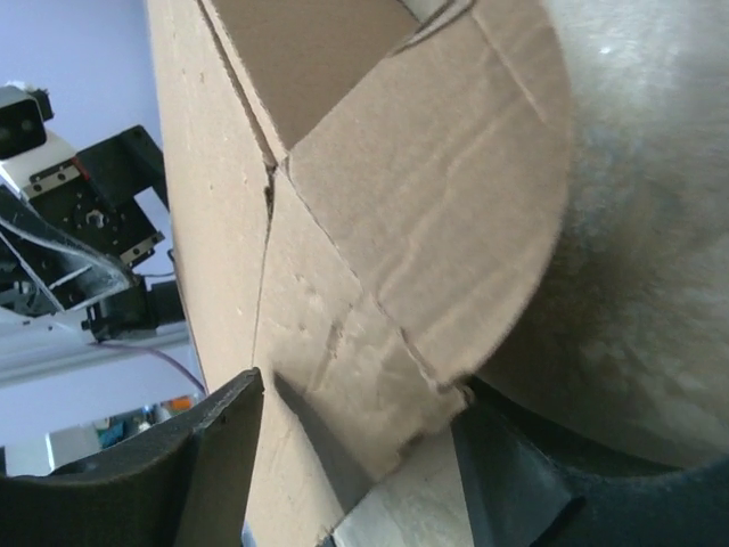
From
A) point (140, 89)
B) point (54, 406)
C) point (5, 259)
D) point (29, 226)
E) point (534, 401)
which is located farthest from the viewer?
point (54, 406)

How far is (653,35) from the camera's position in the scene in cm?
9.3

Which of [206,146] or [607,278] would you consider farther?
[206,146]

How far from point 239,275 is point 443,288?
4.25 inches

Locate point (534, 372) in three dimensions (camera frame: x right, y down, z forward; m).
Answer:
(0.048, 0.028, 0.140)

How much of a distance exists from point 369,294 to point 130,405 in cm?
132.7

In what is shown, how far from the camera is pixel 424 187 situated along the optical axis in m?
0.087

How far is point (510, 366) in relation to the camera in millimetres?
148

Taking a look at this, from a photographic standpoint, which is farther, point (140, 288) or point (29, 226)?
point (140, 288)

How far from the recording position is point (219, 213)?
18.6 cm

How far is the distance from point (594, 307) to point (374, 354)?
5.7cm

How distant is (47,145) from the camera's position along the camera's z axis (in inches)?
15.62

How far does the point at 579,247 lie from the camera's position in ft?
0.388

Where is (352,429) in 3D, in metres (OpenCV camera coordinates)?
(-0.003, 0.036, 0.113)

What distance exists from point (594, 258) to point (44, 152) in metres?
0.429

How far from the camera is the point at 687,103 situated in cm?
8.9

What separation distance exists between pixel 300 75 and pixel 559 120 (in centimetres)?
7.5

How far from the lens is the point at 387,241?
3.55 inches

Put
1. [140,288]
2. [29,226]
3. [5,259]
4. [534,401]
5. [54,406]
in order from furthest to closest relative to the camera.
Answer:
[54,406] → [140,288] → [5,259] → [29,226] → [534,401]

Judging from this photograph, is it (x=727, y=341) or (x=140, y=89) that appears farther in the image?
(x=140, y=89)

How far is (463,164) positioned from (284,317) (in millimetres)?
71

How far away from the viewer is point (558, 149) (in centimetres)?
7.4

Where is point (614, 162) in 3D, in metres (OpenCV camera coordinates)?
(0.053, -0.024, 0.105)
